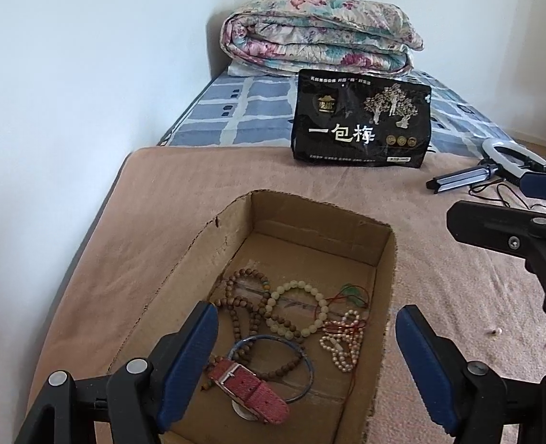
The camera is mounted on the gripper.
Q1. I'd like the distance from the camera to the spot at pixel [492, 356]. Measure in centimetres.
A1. 21.7 centimetres

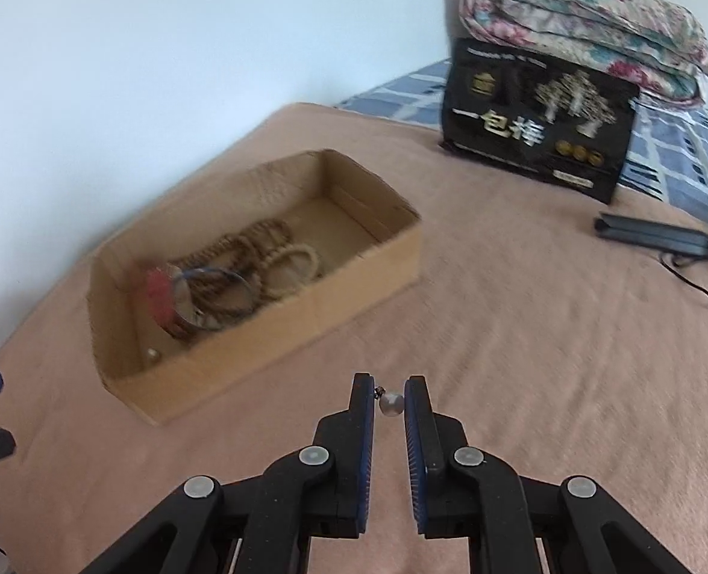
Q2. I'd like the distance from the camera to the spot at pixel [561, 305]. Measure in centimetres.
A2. 27.3 centimetres

